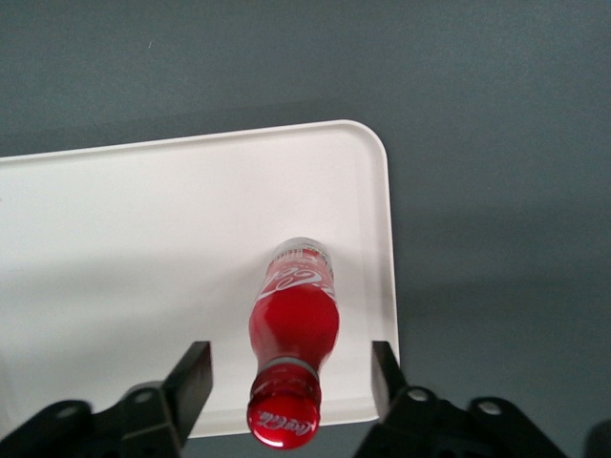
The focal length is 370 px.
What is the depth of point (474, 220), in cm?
31.0
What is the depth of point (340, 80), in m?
0.285
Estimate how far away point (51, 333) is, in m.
0.321
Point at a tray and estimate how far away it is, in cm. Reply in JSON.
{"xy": [136, 247], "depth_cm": 30.7}
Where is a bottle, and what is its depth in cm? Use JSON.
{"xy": [293, 326], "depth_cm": 17.8}
